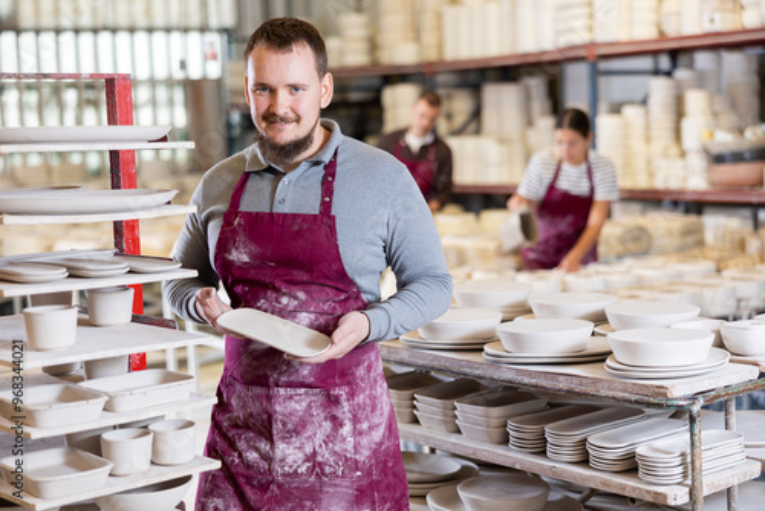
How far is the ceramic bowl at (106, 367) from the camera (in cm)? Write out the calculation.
Opposite edges: (84, 371), (128, 363)
Actual span ~ 9.7 cm
Span in the image = sqrt((128 - 84)**2 + (371 - 363)**2) = 45 px
Focal length ~ 1010 px
Distance from the camera = focal length * actual span / span in the image = 1010 * 9.7 / 45 = 217.7 cm
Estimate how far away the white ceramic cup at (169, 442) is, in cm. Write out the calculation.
Opposite edges: (147, 428), (196, 428)
Actual span ~ 9.8 cm
Span in the image = 196 - 147 = 49 px
Distance from the camera = focal length * actual span / span in the image = 1010 * 9.8 / 49 = 202.0 cm
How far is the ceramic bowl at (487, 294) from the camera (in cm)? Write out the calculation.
Opposite edges: (453, 294), (530, 294)
Actual span ~ 24.8 cm
Span in the image = 530 - 453 = 77 px
Distance from the camera = focal length * actual span / span in the image = 1010 * 24.8 / 77 = 325.3 cm
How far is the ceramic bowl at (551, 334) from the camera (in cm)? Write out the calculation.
Opposite edges: (497, 335), (591, 335)
Actual span ~ 24.9 cm
Span in the image = 591 - 497 = 94 px
Distance from the camera = focal length * actual span / span in the image = 1010 * 24.9 / 94 = 267.5 cm
